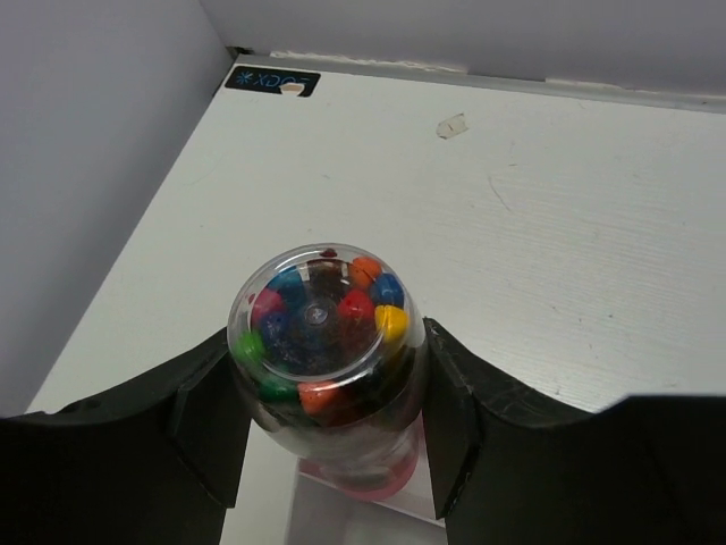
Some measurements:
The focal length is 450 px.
Query: What is the direct line distance between point column 93, row 168 and point column 28, row 234 in inches?
Result: About 3.3 inches.
Query: Going by depth from the camera, is point column 627, row 246 the nearer one relative to point column 93, row 168? True or false?
Result: true
Query: From the camera, how far is point column 315, row 336 in inches?
Result: Around 4.1 inches.
Query: Estimate depth: point column 690, row 311. Report lengths in inches.
Result: Roughly 11.8 inches from the viewpoint.
Query: Estimate the distance between the camera and point column 609, row 274. Report lengths in inches.
Result: That's 12.6 inches.
Query: Is distance camera to point column 32, row 27 smaller than 20 inches? True or false?
Result: true
